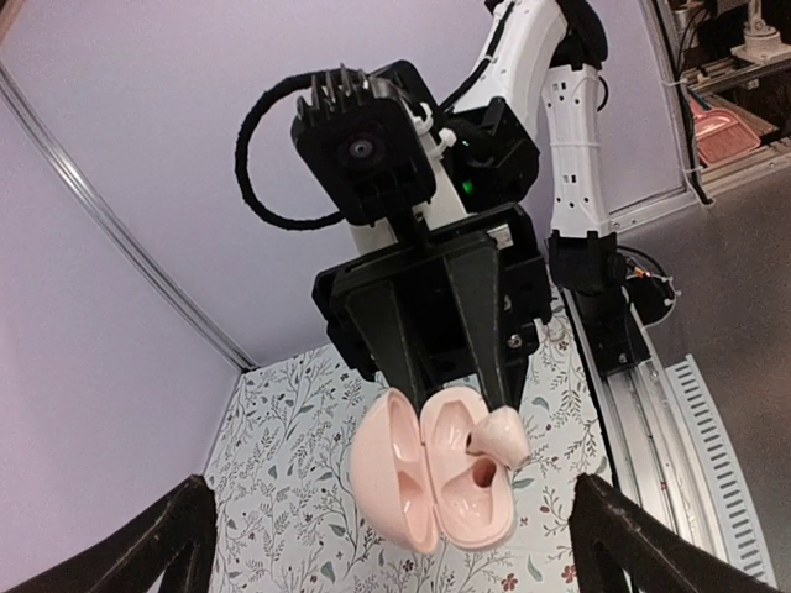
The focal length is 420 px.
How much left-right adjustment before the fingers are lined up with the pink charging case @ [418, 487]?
Right 7 millimetres.
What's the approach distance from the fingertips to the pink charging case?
8 millimetres.
